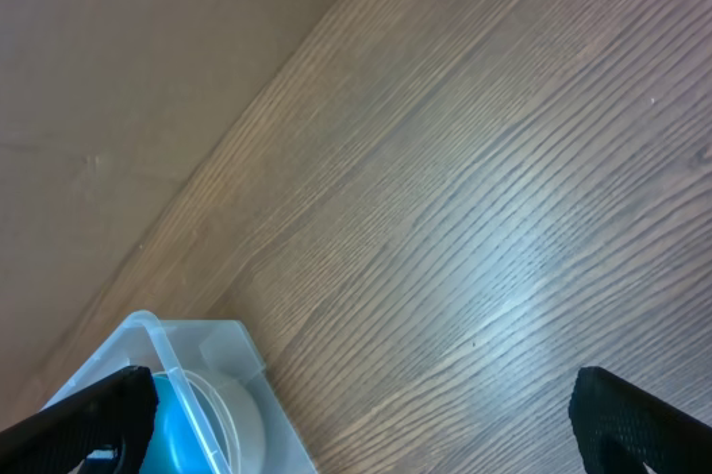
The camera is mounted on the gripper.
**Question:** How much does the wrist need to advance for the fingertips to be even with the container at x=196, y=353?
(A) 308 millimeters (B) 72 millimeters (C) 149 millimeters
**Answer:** (A)

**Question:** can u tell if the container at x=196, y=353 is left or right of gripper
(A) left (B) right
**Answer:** (A)

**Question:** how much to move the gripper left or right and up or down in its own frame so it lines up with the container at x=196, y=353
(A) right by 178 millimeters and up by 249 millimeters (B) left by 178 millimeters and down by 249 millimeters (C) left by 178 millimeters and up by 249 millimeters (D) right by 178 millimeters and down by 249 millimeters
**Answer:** (B)

